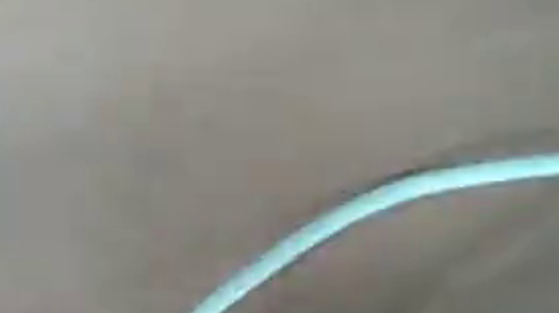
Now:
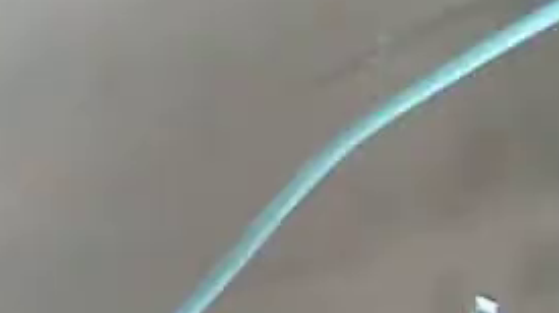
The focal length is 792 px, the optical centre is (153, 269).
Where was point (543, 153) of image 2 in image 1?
out of view
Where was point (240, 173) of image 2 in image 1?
out of view
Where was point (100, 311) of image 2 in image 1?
out of view
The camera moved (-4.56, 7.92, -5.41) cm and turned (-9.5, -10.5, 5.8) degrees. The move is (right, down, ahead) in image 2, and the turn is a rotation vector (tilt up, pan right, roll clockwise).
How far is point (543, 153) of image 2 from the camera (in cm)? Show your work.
In image 1: out of view, so can't triangulate
Depth: about 24.6 cm
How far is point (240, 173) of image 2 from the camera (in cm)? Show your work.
In image 1: out of view, so can't triangulate
Depth: about 28.4 cm
